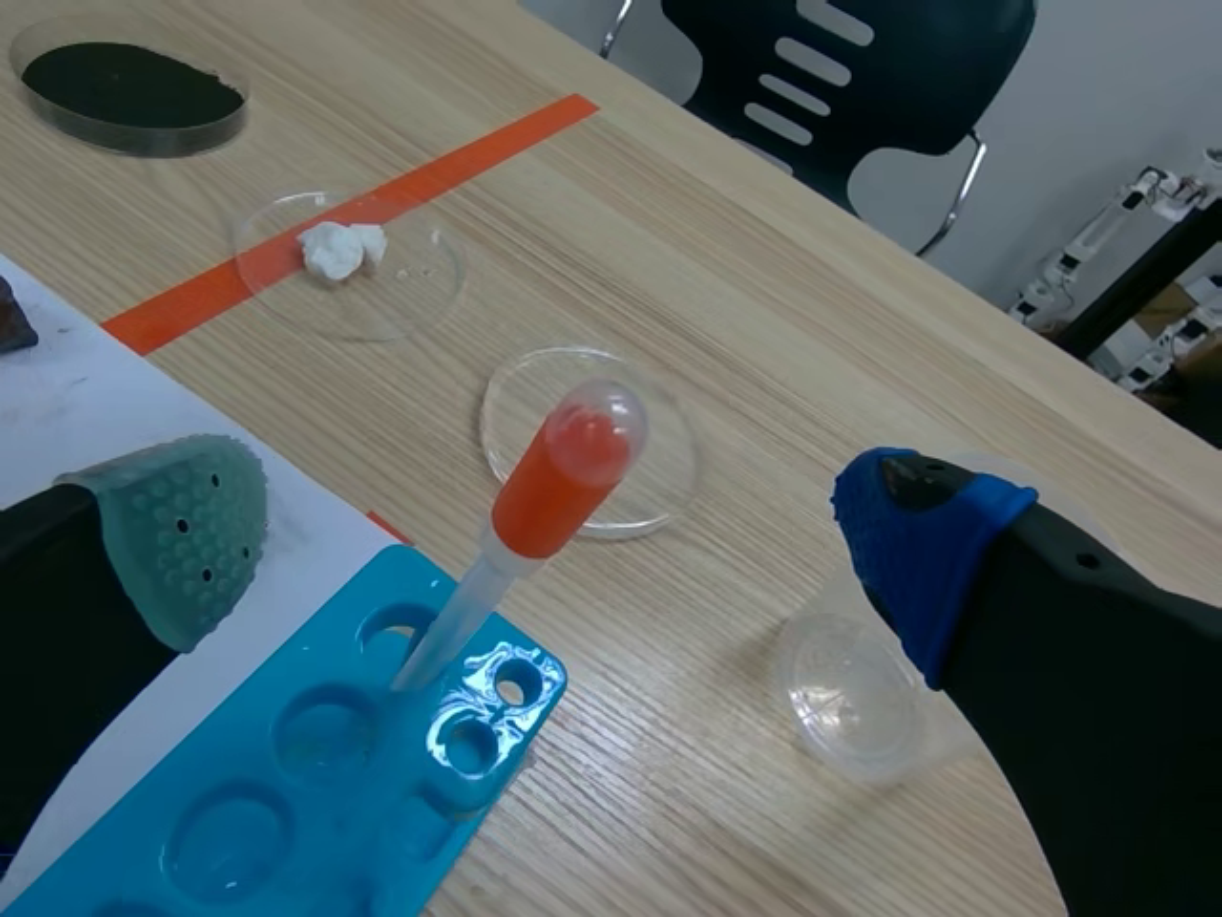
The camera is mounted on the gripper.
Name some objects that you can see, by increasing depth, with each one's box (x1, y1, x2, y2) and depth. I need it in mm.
plastic pipette: [393, 380, 647, 690]; 88 mm
blue tube rack: [6, 546, 567, 917]; 133 mm
white paper sheet: [0, 256, 393, 909]; 235 mm
clear petri dish: [775, 453, 1117, 785]; 262 mm
white cotton ball: [298, 222, 365, 283]; 296 mm
clear petri dish: [479, 346, 701, 541]; 302 mm
clear petri dish: [235, 191, 466, 342]; 324 mm
petri dish with black powder: [10, 13, 250, 157]; 329 mm
black chair: [663, 0, 1037, 256]; 1019 mm

